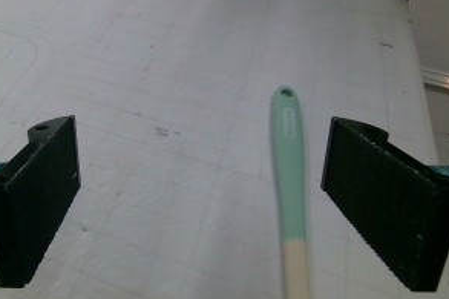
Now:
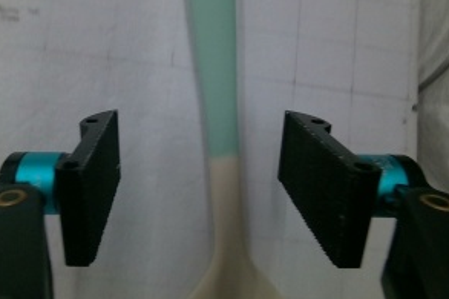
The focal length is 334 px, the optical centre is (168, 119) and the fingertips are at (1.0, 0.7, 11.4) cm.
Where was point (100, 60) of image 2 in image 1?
[213, 166]
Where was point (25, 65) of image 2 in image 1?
[166, 160]
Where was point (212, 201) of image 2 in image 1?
[286, 273]
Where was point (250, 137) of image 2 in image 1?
[315, 235]
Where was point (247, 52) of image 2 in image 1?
[312, 179]
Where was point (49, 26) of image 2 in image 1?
[185, 142]
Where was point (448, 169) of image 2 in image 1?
out of view
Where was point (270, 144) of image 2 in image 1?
[330, 244]
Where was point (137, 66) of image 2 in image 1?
[236, 174]
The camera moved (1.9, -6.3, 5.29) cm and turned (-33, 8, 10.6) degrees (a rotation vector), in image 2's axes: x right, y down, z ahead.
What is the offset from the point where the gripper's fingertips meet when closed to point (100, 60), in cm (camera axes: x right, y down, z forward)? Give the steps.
In image 1: (213, 166)
Lens distortion: small
Corrected for the turn = (213, 166) rotated by (33, -8, -10.6) degrees = (156, -41)
Disparity in y = -41 − 60 = -101 px
Pixels from centre = -41 − 119 = -160 px
Depth = (focal length × move down − pixels from centre × move ahead) / disparity = (334 × (-6.3) − (-160) × 5.29) / (-101) = (-2104.2 − (-846.4)) / (-101) = -1257.8 / (-101) = 12.5 cm
Right of the camera = (x − centre x) × depth / focal length = (100 − 168) × 12.5 / 334 = -2.5 cm
Down from the camera = (y − centre y) × depth / focal length = (60 − 119) × 12.5 / 334 = -2.2 cm
From the fingertips = (right, down, depth) − fingertips = (-2.5, -2.2, 12.5) − (1.0, 0.7, 11.4) = (-3.5, -2.9, 1.1) cm
If I closed now, would that point be between the fingertips? no
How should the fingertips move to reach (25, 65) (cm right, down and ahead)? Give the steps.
In image 1: (166, 160)
Lens distortion: small
Corrected for the turn = (166, 160) rotated by (33, -8, -10.6) degrees = (104, -39)
Disparity in y = -39 − 65 = -104 px
Pixels from centre = -39 − 119 = -158 px
Depth = (focal length × move down − pixels from centre × move ahead) / disparity = (334 × (-6.3) − (-158) × 5.29) / (-104) = (-2104.2 − (-835.82)) / (-104) = -1268.38 / (-104) = 12.2 cm
Right of the camera = (x − centre x) × depth / focal length = (25 − 168) × 12.2 / 334 = -5.2 cm
Down from the camera = (y − centre y) × depth / focal length = (65 − 119) × 12.2 / 334 = -2.0 cm
From the fingertips = (right, down, depth) − fingertips = (-5.2, -2.0, 12.2) − (1.0, 0.7, 11.4) = (-6.2, -2.7, 0.8) cm
If I closed now, would that point be between the fingertips? no
